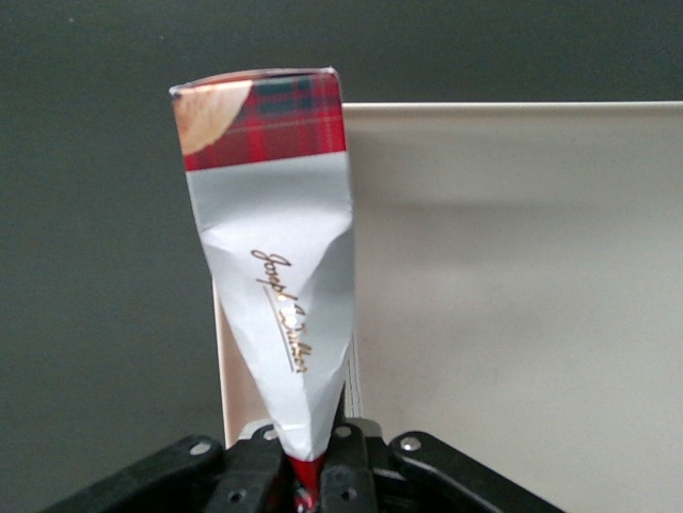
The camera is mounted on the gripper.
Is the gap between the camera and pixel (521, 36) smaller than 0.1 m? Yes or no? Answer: No.
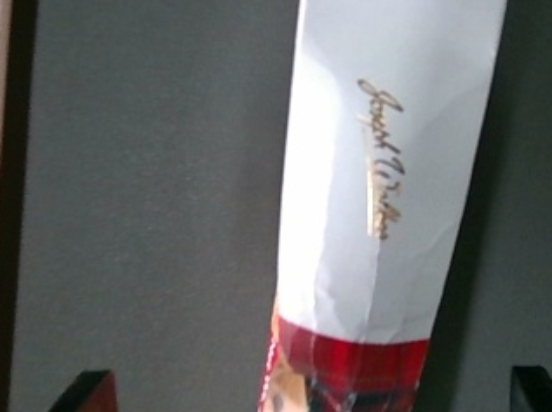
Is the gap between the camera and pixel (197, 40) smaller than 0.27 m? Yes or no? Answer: Yes.
